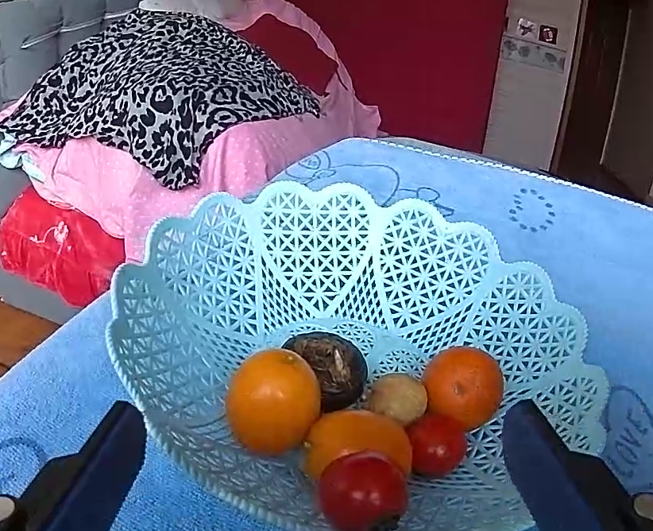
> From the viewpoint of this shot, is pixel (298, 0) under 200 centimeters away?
nope
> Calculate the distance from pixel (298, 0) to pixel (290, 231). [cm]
354
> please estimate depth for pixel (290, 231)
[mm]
278
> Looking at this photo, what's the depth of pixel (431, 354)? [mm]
260
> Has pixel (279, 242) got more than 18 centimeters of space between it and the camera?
yep
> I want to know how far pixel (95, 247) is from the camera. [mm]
1195
